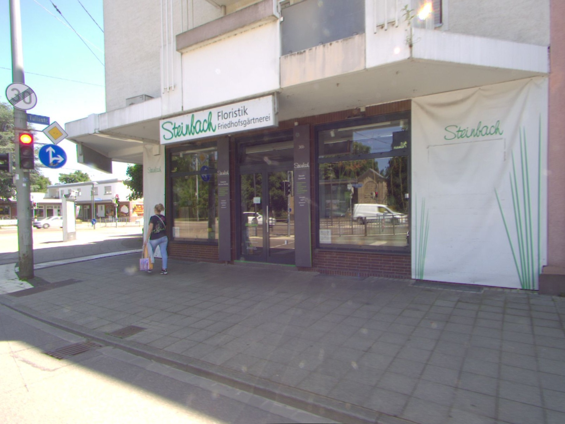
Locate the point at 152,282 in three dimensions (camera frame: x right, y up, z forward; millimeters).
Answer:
(-2703, -1421, 7382)

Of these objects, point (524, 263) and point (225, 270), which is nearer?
point (524, 263)

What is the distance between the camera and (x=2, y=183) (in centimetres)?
5384

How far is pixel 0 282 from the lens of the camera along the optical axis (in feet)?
27.5

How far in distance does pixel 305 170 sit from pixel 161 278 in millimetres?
3844

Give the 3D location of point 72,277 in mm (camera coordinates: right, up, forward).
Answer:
(-4919, -1491, 8475)

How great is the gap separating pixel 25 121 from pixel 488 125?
32.7 ft

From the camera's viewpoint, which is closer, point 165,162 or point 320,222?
point 320,222

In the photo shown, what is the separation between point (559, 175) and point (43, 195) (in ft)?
278

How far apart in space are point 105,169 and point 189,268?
6074mm

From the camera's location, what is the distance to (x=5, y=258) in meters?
12.6

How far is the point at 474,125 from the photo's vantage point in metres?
5.75

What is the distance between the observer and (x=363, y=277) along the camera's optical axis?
6838 mm

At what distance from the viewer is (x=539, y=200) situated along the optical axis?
17.1 ft

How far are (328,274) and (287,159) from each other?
3.61m

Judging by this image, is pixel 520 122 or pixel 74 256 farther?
pixel 74 256

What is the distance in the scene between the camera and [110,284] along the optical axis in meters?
7.47

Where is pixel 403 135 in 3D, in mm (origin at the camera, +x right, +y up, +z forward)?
(2291, 1395, 6464)

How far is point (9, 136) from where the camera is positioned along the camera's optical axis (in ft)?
169

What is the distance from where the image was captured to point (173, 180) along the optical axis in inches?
410

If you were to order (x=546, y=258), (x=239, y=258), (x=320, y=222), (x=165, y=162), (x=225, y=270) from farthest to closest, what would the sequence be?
(x=165, y=162) → (x=239, y=258) → (x=225, y=270) → (x=320, y=222) → (x=546, y=258)

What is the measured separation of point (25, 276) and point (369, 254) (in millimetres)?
8005

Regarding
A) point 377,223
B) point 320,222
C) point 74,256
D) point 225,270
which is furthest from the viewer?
point 74,256
